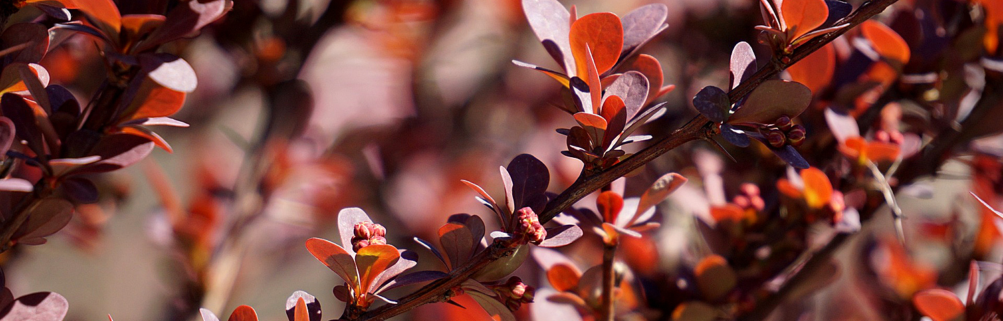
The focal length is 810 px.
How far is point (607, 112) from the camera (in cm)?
17.4
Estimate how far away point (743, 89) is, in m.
0.17
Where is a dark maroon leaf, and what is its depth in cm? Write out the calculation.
Position in the image: (118, 152)
Endpoints: (72, 170), (152, 142)
Apparent size = sqrt((152 - 72)**2 + (170 - 142)**2) = 85 px
Actual size ~ 1.7 cm
Distance from the camera = focal length * actual size / apparent size = 810 * 1.7 / 85 = 16.2 cm
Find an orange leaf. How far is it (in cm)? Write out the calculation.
Position in the image: (597, 40)
Endpoints: (583, 74), (606, 12)
Apparent size = sqrt((606 - 583)**2 + (74 - 12)**2) = 66 px
Actual size ~ 1.5 cm
Distance from the camera = focal length * actual size / apparent size = 810 * 1.5 / 66 = 18.4 cm
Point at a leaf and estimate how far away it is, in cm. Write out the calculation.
Position in the image: (772, 102)
Endpoints: (728, 118), (810, 90)
Apparent size = sqrt((810 - 728)**2 + (118 - 90)**2) = 87 px
Actual size ~ 1.8 cm
Distance from the camera = focal length * actual size / apparent size = 810 * 1.8 / 87 = 16.8 cm
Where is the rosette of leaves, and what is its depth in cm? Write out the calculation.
Position in the image: (625, 210)
Endpoints: (559, 221), (686, 180)
Apparent size = sqrt((686 - 559)**2 + (221 - 180)**2) = 133 px
Actual size ~ 3.3 cm
Distance from the camera = focal length * actual size / apparent size = 810 * 3.3 / 133 = 20.1 cm
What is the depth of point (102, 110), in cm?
16.9
